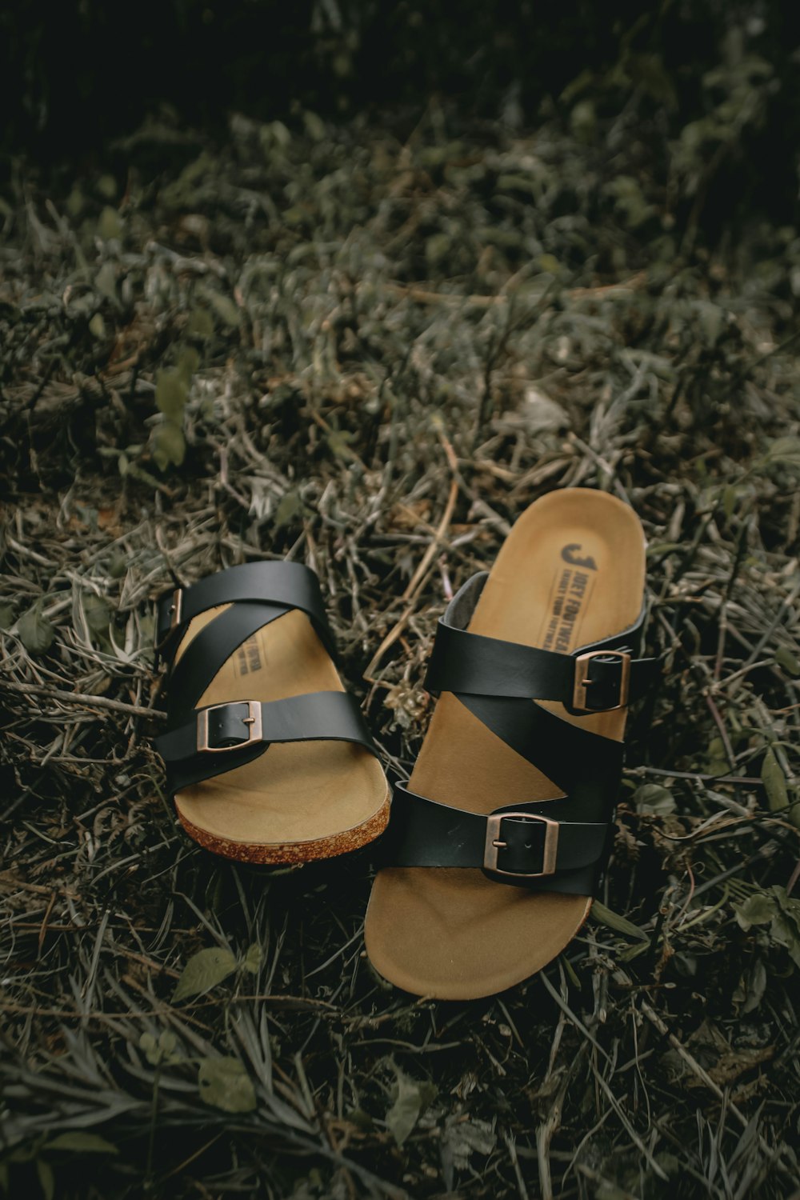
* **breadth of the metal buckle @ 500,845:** 0.031 m
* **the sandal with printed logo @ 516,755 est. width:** 0.092 m
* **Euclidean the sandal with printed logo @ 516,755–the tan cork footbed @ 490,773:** 0.015 m
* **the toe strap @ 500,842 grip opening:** 0.032 m
